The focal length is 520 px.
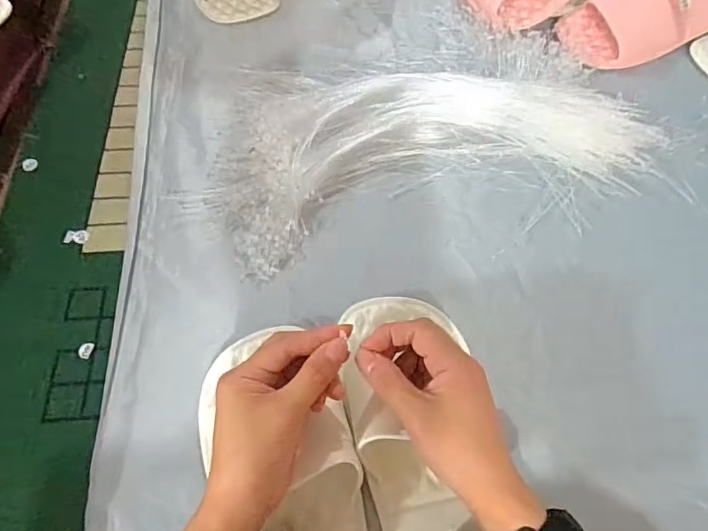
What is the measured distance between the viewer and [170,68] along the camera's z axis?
60.1 centimetres

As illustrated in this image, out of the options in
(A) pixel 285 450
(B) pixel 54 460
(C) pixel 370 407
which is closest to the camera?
(A) pixel 285 450

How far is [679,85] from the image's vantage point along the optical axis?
60.3cm

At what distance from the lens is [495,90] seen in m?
0.569

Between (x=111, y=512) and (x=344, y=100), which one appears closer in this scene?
(x=111, y=512)

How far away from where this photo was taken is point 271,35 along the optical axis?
63.1 centimetres

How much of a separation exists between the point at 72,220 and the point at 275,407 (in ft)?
1.040

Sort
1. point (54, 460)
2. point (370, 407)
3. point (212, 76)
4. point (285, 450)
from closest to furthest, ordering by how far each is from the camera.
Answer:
point (285, 450), point (370, 407), point (54, 460), point (212, 76)

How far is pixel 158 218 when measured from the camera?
0.500 m

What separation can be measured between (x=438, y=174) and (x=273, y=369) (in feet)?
0.948

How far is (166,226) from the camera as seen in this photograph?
0.497m

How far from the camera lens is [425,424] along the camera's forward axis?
312mm

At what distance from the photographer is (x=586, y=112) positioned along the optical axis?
21.35 inches

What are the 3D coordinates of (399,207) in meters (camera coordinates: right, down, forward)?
(0.045, -0.057, 0.507)

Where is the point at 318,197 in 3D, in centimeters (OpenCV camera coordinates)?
(-3.3, -6.4, 49.5)

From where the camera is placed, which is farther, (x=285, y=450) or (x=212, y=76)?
(x=212, y=76)

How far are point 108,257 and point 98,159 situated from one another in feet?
0.387

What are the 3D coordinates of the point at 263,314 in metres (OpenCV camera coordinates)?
(-0.077, 0.043, 0.449)

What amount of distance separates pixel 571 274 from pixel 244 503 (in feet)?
1.129

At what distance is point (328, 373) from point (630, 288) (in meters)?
0.307

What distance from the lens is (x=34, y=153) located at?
1.773 feet

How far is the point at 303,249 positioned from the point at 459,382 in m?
0.217

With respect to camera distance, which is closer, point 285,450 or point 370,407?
point 285,450
